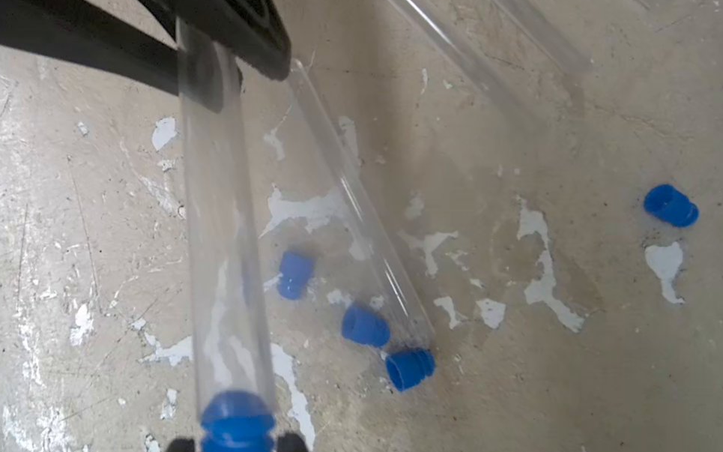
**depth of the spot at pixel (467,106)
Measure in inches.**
11.6 in

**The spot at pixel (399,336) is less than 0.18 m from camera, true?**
no

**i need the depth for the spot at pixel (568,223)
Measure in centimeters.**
30.7 cm

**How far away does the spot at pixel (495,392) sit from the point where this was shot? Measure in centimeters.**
29.1 cm

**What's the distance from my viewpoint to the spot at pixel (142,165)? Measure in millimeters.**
243 mm

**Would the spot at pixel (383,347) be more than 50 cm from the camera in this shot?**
no

